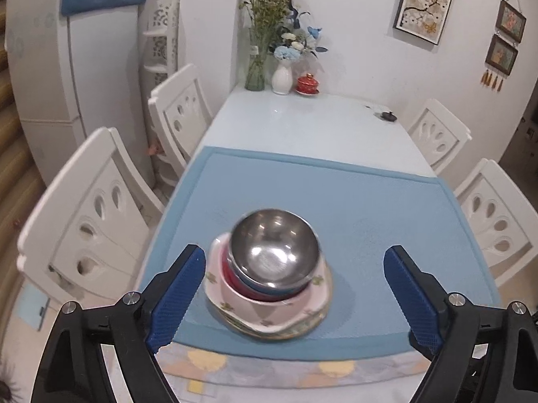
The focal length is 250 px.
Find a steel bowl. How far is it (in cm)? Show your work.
Location: (273, 246)
Edges: (230, 236), (315, 267)
Span in pixels = √((315 − 230)² + (267 − 236)²) = 90 px
True span ≈ 11.3 cm
Distance = focal length × true span ÷ span in pixels = 250 × 11.3 ÷ 90 = 31.4 cm
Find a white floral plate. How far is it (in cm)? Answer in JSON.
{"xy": [293, 316], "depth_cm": 30.2}
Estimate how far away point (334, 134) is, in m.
0.833
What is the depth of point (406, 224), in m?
0.536
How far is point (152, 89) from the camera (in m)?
1.058
